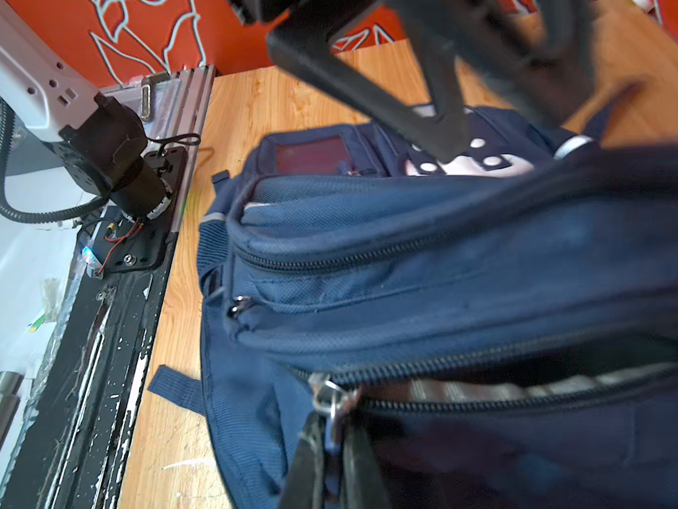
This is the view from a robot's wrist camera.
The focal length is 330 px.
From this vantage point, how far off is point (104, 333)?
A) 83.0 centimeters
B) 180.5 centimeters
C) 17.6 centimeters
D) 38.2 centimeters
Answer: D)
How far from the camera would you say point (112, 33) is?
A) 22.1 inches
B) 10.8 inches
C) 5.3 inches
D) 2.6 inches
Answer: A)
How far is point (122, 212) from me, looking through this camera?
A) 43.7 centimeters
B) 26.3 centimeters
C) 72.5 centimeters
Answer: A)
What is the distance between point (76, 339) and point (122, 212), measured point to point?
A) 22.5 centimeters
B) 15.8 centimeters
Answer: B)
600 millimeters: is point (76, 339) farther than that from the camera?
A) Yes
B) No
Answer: B)
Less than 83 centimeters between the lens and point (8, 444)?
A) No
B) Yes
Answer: B)
